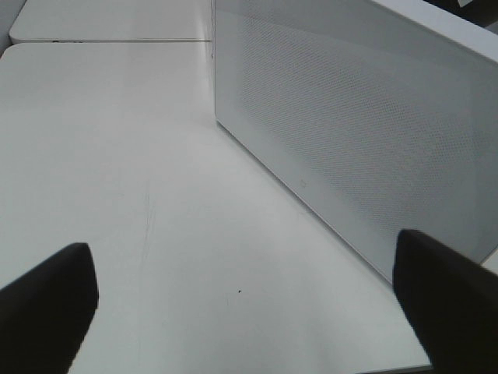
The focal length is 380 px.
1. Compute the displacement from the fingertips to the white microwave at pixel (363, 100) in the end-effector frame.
9.8 cm right, 1.4 cm up and 21.1 cm forward.
